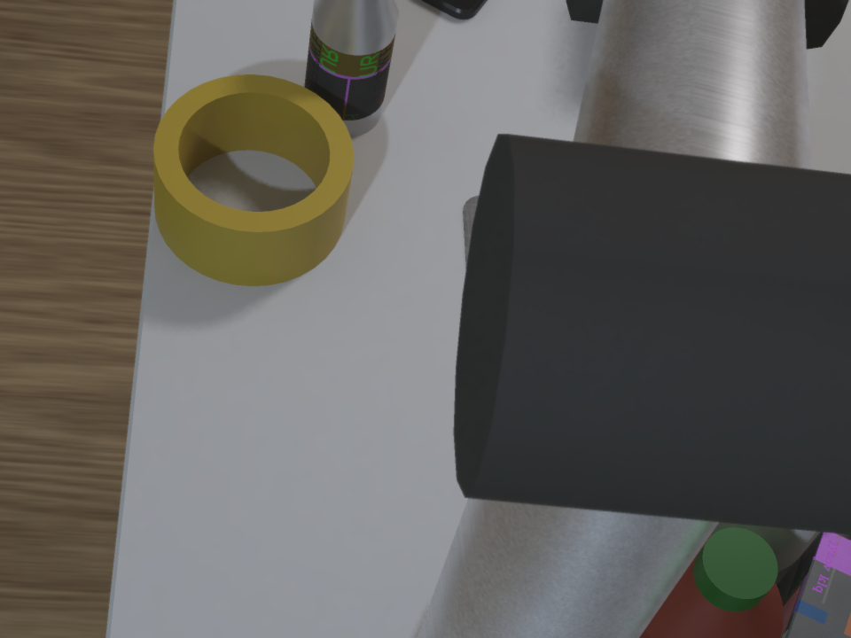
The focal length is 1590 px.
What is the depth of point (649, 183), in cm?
26.6
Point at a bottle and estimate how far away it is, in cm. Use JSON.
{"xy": [724, 592], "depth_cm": 60.9}
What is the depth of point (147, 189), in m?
1.809
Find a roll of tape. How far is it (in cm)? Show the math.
Location: (259, 128)
Opposite edges: (253, 74), (253, 285)
Size in pixels = 285 - 74 = 211 px
Actual size ≈ 11.1 cm
Distance from the camera = focal length * actual size / size in pixels = 1590 * 11.1 / 211 = 83.6 cm
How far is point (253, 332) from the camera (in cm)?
80.0
